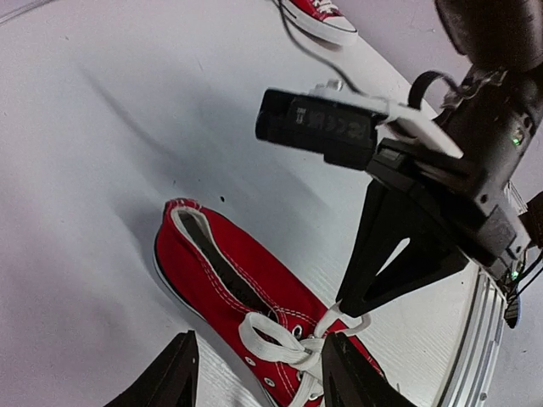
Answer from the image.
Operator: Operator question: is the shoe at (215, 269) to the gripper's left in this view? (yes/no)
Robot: yes
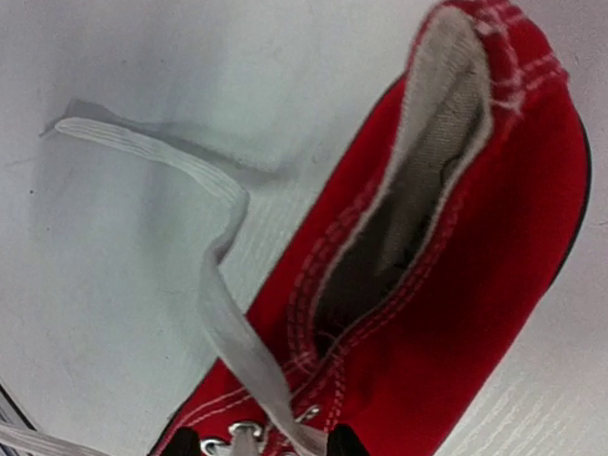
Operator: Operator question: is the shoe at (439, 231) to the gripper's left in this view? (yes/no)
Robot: no
